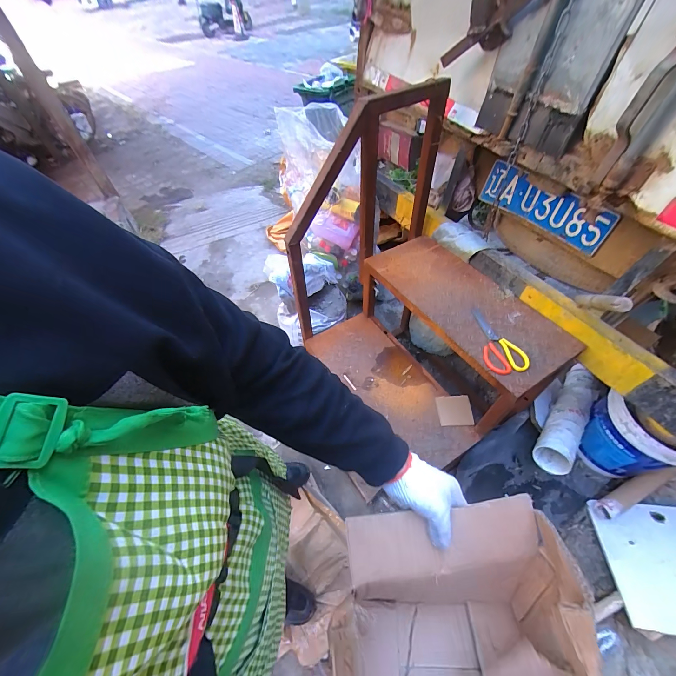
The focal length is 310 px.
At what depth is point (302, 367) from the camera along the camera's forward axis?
35.0 cm

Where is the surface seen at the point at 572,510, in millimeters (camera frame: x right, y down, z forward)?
(922, 680, 1211)

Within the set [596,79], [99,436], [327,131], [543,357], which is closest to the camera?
[99,436]

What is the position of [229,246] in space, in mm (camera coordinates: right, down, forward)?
(-893, -755, 2528)

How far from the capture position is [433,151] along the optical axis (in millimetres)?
1006

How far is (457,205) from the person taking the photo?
122.6 cm

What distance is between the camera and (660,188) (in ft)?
2.132

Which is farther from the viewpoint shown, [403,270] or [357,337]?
[357,337]

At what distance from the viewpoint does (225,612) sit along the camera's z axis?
10.91 inches

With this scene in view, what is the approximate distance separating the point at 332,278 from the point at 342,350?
37.6 centimetres

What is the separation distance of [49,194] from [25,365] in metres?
0.095

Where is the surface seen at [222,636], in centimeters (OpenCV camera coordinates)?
(-10.1, 26.3, 27.1)

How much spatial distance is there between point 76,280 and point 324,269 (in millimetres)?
1299

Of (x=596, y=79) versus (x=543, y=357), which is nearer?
(x=596, y=79)

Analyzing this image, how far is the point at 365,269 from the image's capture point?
1.226 metres

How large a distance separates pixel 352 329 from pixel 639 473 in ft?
4.012

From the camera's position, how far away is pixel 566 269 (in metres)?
1.118

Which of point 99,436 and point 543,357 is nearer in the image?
point 99,436

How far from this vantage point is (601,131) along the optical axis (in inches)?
27.34

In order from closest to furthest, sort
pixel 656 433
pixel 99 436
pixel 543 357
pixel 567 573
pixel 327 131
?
pixel 99 436 → pixel 567 573 → pixel 543 357 → pixel 656 433 → pixel 327 131

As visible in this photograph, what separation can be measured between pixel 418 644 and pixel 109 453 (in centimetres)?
53.7

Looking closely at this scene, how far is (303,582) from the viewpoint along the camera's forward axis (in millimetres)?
1037

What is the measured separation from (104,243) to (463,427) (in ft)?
3.723
